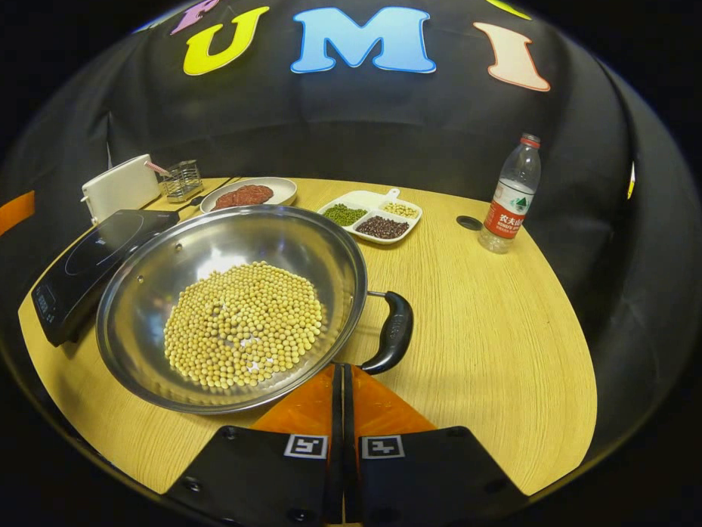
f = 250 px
Pixel (382, 227) — depth? Answer: 38 cm
Measure how much further back pixel (378, 249) is relative to pixel (518, 388). Answer: 19 cm
Work out how far pixel (378, 249) is from pixel (474, 259). Answer: 15 cm
Determine the distance from pixel (518, 388) to pixel (382, 227). Answer: 32 cm
i need the depth for pixel (474, 259) Answer: 34 cm
Now find how far pixel (391, 262) is from pixel (542, 278). Answer: 26 cm
